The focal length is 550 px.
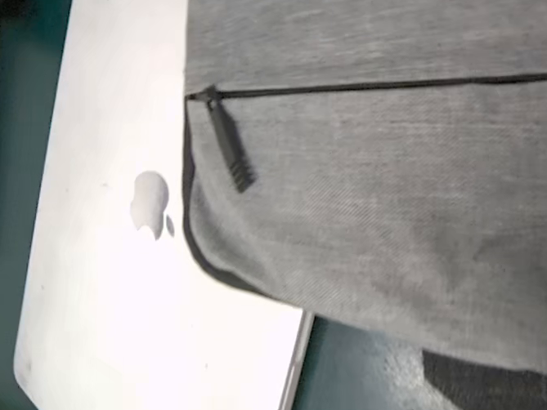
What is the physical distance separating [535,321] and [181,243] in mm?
193

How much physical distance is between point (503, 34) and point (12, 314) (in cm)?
40.9

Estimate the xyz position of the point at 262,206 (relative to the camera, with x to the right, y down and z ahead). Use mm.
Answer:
(-2, 0, 187)

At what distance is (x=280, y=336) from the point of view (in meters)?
0.246

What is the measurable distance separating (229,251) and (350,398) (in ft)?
0.248

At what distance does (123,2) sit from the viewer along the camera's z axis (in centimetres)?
32.2

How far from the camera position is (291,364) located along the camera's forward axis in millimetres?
241

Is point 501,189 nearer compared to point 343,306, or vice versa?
point 501,189

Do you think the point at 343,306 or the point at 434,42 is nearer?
the point at 434,42

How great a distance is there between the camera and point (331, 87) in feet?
0.523

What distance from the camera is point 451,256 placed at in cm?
14.2

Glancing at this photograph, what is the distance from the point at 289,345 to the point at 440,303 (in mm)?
108

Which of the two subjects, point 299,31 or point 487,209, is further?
point 299,31

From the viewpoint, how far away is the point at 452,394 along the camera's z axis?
18.6 cm

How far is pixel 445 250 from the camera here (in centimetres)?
14.2

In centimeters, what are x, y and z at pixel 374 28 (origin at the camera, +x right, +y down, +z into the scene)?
(2.9, -4.6, 14.7)

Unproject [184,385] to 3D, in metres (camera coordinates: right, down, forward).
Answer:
(-0.040, 0.082, 0.292)

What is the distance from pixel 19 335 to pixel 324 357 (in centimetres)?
27.1

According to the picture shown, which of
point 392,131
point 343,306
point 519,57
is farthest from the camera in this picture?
point 343,306

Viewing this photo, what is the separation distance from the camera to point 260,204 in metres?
0.188

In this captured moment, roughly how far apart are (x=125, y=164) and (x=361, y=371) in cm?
17.6

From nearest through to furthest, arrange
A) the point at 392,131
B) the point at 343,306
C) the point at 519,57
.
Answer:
1. the point at 519,57
2. the point at 392,131
3. the point at 343,306

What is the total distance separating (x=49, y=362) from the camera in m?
0.392
